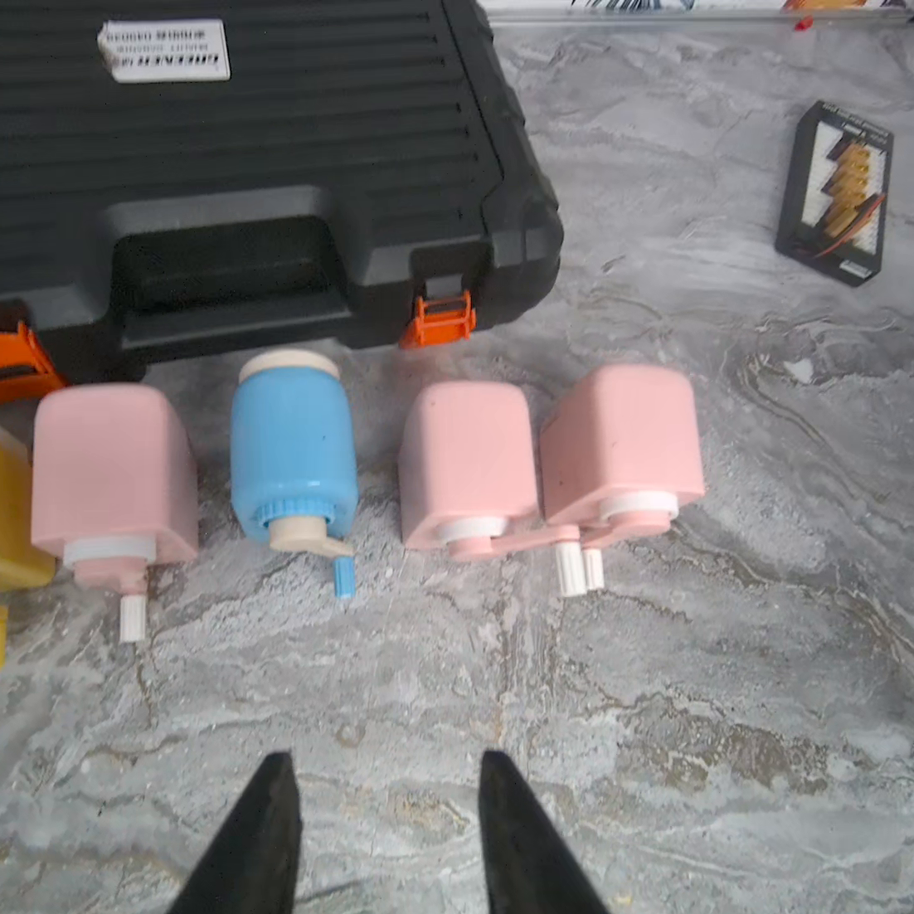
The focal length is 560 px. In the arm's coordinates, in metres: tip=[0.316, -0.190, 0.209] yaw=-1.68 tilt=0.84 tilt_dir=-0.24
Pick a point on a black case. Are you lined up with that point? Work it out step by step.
Black case: at (173, 172)
Where the gripper would land if lowered straight down: (333, 728)
Gap right in the picture: about -0.090 m
Gap up in the picture: about 0.240 m
Picture right, in the arm's axes = (cos(yaw), sin(yaw)) = (cos(-1.68), sin(-1.68)) = (-0.109, -0.994)
Picture up, in the arm's axes = (-sin(yaw), cos(yaw)) = (0.994, -0.109)
Move = gap right * picture right + gap up * picture up = -0.090 * (-0.109, -0.994) + 0.240 * (0.994, -0.109) = (0.248, 0.063) m
Target = tip + move = (0.316, -0.190) + (0.248, 0.063) = (0.564, -0.127) m
Length of the move = sqrt(0.248^2 + 0.063^2) = 0.256 m
Lined up (within 0.02 m)? 0.256 >= 0.02, so no
